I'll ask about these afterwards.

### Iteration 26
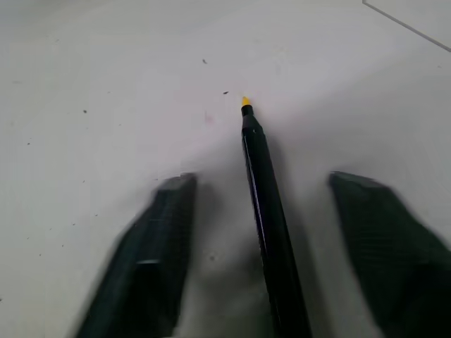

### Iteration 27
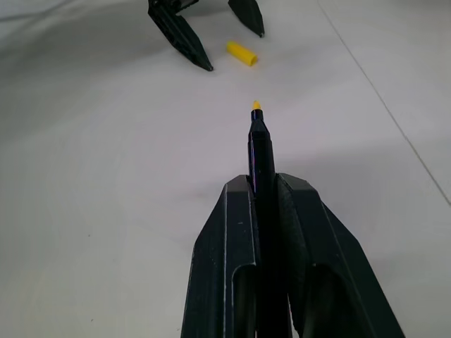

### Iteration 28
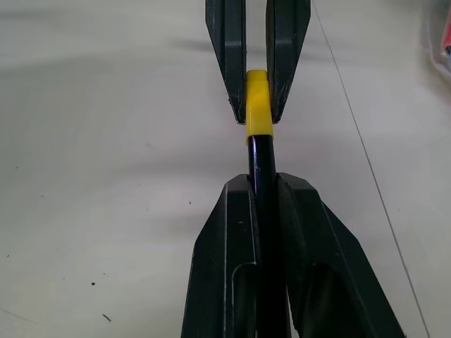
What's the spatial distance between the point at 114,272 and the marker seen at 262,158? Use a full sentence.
In the real scene, the point at 114,272 and the marker seen at 262,158 are separated by 0.130 m, point to point.
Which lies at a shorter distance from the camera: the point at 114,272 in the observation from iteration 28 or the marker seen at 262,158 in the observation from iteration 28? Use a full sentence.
Out of the point at 114,272 in the observation from iteration 28 and the marker seen at 262,158 in the observation from iteration 28, closest to the camera is the marker seen at 262,158 in the observation from iteration 28.
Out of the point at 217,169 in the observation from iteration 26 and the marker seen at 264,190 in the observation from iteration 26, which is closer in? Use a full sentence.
The nearer to the camera, of the point at 217,169 in the observation from iteration 26 and the marker seen at 264,190 in the observation from iteration 26, is the marker seen at 264,190 in the observation from iteration 26.
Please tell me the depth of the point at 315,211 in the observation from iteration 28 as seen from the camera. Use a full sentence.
Along the camera's viewing axis, the point at 315,211 in the observation from iteration 28 is 0.068 m out.
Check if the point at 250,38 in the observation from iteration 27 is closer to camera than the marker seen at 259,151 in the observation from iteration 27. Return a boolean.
false
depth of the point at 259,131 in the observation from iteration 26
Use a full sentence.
The estimated depth of the point at 259,131 in the observation from iteration 26 from the camera is 0.111 m.
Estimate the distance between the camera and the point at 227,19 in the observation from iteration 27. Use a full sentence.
Looking through the camera, the point at 227,19 in the observation from iteration 27 is about 0.319 m away.
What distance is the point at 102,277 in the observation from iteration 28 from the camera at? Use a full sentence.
The range from the camera to the point at 102,277 in the observation from iteration 28 is 0.168 m.
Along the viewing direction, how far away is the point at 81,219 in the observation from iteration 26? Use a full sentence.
From where the picture was taken, the point at 81,219 in the observation from iteration 26 is about 0.115 m away.
